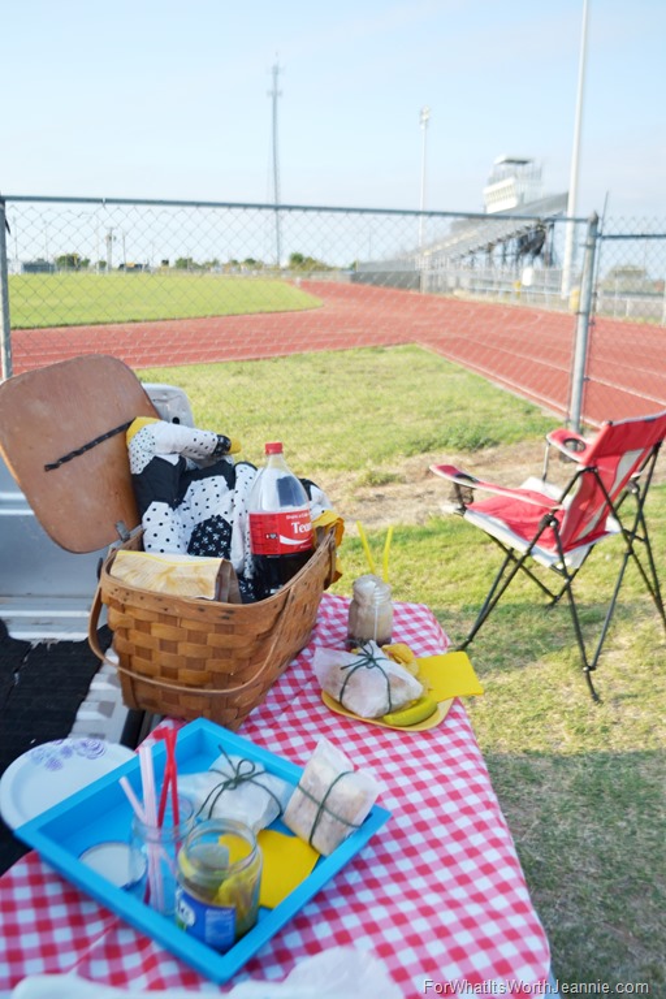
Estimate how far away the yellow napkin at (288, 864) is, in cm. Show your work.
Endpoints: (271, 830), (271, 909)
Physical span ≈ 10.7 cm
Span in pixels = 909 − 830 = 79 px
Focal length ≈ 820 px
Distance = focal length × physical span ÷ span in pixels = 820 × 10.7 ÷ 79 = 111.1 cm
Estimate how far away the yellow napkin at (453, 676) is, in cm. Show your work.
Endpoints: (419, 681), (474, 670)
Physical span ≈ 11.2 cm
Span in pixels = √((474 − 419)² + (681 − 670)²) = 56 px
Distance = focal length × physical span ÷ span in pixels = 820 × 11.2 ÷ 56 = 164.0 cm
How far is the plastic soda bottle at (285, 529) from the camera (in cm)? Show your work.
Endpoints: (271, 441), (286, 583)
Physical span ≈ 30.1 cm
Span in pixels = √((286 − 271)² + (583 − 441)²) = 143 px
Distance = focal length × physical span ÷ span in pixels = 820 × 30.1 ÷ 143 = 172.6 cm
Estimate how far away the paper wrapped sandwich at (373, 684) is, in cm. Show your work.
Endpoints: (319, 648), (393, 712)
Physical span ≈ 18.2 cm
Span in pixels = √((393 − 319)² + (712 − 648)²) = 98 px
Distance = focal length × physical span ÷ span in pixels = 820 × 18.2 ÷ 98 = 152.3 cm
